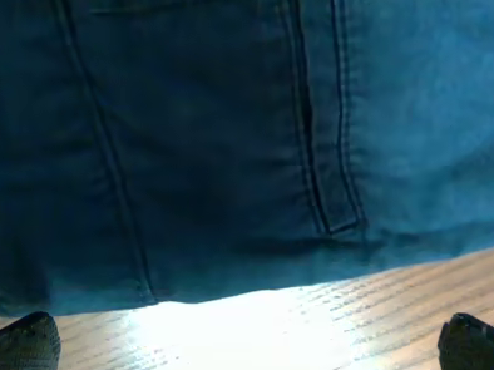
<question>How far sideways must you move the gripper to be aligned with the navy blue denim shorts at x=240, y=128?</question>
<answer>0.3cm left.</answer>
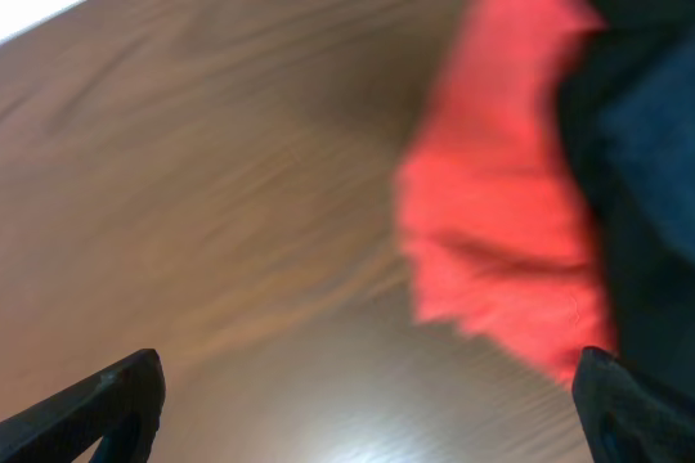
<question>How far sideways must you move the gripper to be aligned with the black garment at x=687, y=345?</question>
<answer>20.5cm right.</answer>
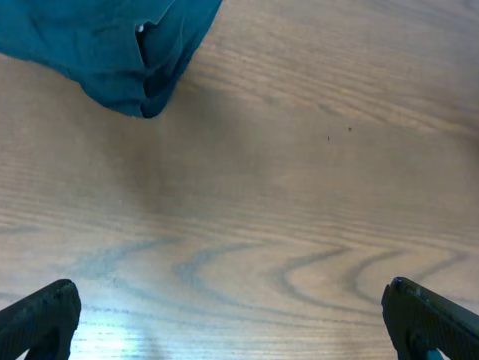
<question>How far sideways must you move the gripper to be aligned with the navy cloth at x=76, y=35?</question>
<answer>14.9cm left.</answer>
